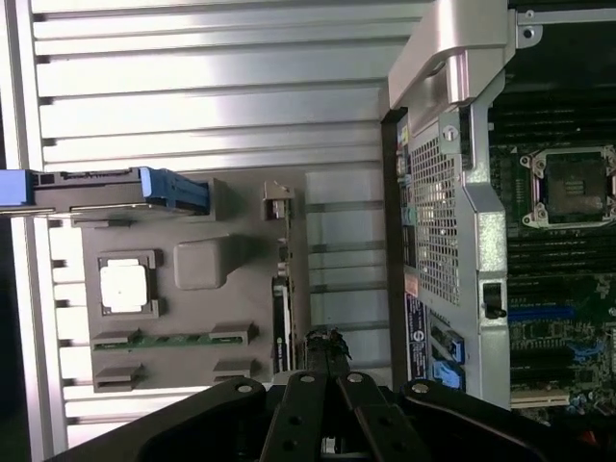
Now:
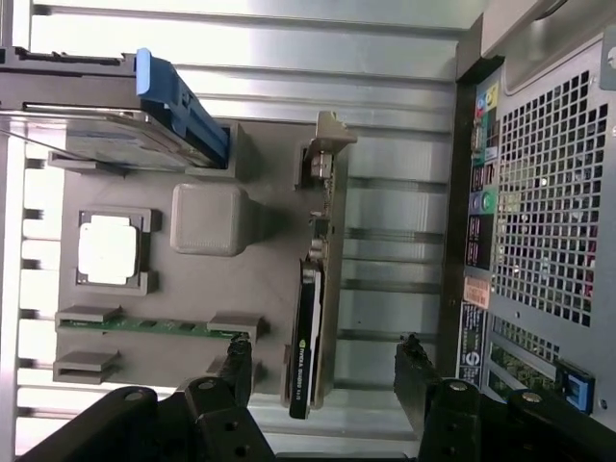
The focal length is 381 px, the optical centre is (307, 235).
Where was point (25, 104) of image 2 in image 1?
[71, 208]
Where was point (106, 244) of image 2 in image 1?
[122, 282]
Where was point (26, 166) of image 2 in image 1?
[49, 227]
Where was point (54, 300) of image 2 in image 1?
[85, 330]
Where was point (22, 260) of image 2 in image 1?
[55, 301]
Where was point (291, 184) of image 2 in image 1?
[260, 218]
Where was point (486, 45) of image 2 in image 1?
[392, 101]
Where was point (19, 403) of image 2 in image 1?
[67, 414]
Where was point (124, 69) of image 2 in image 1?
[132, 177]
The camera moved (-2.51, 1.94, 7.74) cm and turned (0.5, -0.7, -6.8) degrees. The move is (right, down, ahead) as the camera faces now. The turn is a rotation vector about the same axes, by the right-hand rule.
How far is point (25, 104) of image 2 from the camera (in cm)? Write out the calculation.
Same point in image 1: (71, 208)
Lens distortion: small
Without the rotation = (71, 208) rotated by (-0.5, 0.7, 6.8) degrees = (82, 184)
Parallax in y = 184 − 104 = 80 px
Pixels from centre = 184 − 235 = -51 px
Depth = (focal length × move down − pixels from centre × move ahead) ÷ parallax = (381 × 1.94 − (-51) × 7.74) ÷ 80 = (739.14 − (-394.74)) ÷ 80 = 1133.88 ÷ 80 = 14.2 cm
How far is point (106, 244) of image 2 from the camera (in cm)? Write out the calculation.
Same point in image 1: (122, 282)
Lens distortion: small
Without the rotation = (122, 282) rotated by (-0.5, 0.7, 6.8) degrees = (123, 263)
Parallax in y = 263 − 244 = 19 px
Pixels from centre = 263 − 235 = 28 px
Depth = (focal length × move down − pixels from centre × move ahead) ÷ parallax = (381 × 1.94 − 28 × 7.74) ÷ 19 = (739.14 − 216.72) ÷ 19 = 522.42 ÷ 19 = 27.5 cm
